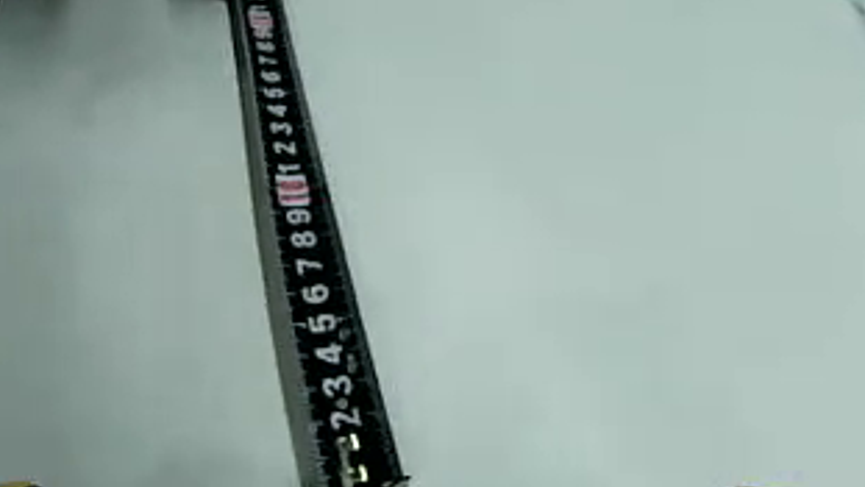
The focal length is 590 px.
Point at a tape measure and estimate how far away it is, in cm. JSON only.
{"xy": [354, 457], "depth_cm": 14.6}
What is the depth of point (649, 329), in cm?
18.3
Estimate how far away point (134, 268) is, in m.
0.191
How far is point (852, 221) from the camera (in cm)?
20.8
